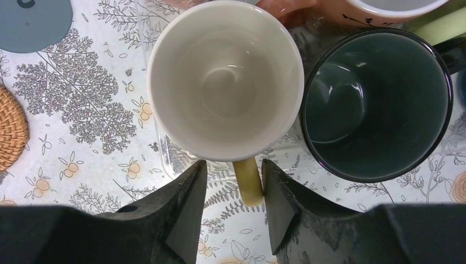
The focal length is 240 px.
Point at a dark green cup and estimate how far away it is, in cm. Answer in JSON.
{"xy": [369, 127], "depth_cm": 20.1}
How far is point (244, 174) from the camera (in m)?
0.137
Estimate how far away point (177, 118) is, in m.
0.133
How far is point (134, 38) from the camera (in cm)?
21.4
